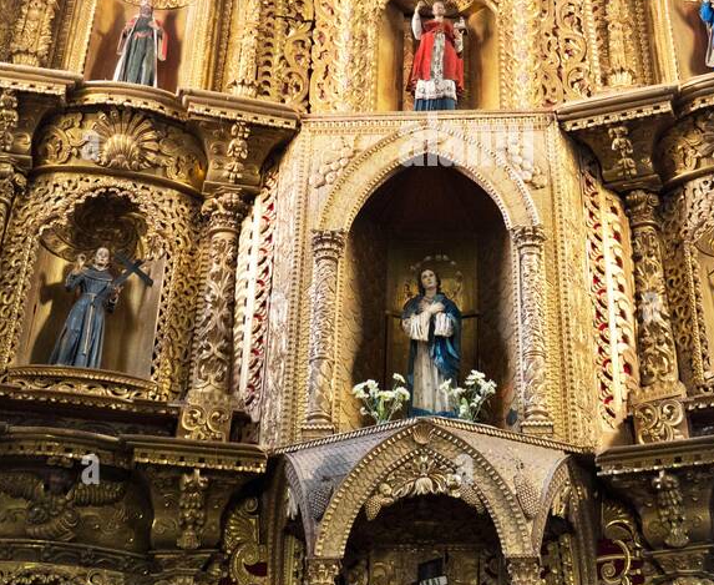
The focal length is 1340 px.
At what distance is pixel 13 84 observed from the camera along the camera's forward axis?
13.3 metres

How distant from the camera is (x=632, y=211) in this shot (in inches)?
521

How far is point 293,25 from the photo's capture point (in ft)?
49.0

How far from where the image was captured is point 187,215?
13.7 m

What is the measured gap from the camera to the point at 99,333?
12917 mm

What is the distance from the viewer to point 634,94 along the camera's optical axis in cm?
1305

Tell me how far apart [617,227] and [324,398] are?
140 inches

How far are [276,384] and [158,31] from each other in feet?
15.4

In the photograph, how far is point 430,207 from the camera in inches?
554

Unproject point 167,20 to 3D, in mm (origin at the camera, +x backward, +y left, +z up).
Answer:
(-15165, 2129, 3066)

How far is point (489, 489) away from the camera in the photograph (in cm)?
1102

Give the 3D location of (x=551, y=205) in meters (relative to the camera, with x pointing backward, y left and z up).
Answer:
(-12.90, -1.89, 0.85)

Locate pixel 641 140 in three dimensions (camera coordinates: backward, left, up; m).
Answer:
(-13.20, -2.85, 1.52)

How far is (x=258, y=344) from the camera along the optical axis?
1279cm

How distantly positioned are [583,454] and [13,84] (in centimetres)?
657

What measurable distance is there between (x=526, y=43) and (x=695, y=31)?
1.93 m

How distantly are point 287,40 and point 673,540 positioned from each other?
6937 mm

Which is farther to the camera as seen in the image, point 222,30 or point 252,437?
point 222,30

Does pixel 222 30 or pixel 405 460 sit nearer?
pixel 405 460

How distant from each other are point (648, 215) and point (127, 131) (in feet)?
17.4
